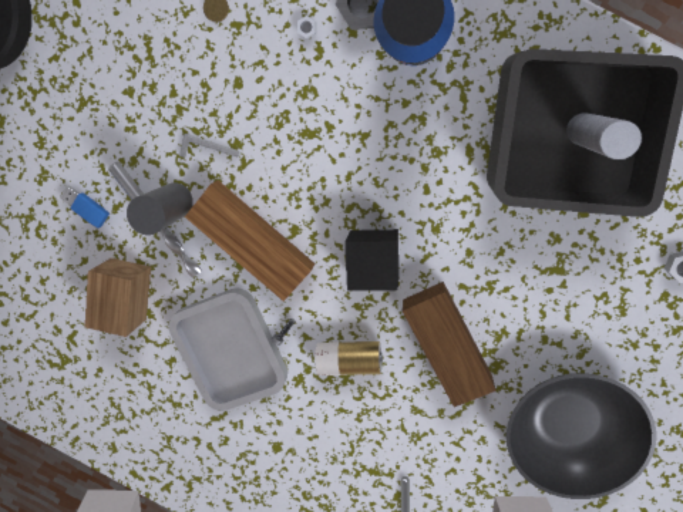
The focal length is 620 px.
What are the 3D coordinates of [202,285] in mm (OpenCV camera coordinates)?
(-114, 24, 502)

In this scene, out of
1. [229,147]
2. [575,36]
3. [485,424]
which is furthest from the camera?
[485,424]

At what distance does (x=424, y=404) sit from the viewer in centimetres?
50.7

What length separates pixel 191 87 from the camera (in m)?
0.460

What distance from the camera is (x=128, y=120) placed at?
472mm

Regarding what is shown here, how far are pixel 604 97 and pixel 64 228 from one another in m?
0.423

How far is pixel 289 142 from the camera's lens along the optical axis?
462mm

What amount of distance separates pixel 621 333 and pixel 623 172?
0.398ft

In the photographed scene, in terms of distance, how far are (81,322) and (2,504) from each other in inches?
56.01

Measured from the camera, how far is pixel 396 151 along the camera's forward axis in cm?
45.5

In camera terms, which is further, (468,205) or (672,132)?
(468,205)

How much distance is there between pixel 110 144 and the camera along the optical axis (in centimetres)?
47.9

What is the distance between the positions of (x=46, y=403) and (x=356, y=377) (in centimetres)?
28.8

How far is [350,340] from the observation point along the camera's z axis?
50.0 centimetres

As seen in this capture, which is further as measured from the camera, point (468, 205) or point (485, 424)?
point (485, 424)

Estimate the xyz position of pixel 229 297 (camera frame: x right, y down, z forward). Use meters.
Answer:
(-0.089, 0.034, 0.489)

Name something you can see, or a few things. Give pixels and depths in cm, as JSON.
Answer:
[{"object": "battery", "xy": [349, 359], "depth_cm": 47.7}, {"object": "block", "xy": [448, 344], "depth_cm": 46.3}, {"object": "cube", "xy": [372, 259], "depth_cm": 44.1}, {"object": "bottle", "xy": [413, 29], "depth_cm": 30.3}, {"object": "cylinder", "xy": [605, 135], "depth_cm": 35.3}, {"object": "tray", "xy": [567, 96], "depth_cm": 42.8}]

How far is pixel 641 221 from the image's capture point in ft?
1.470
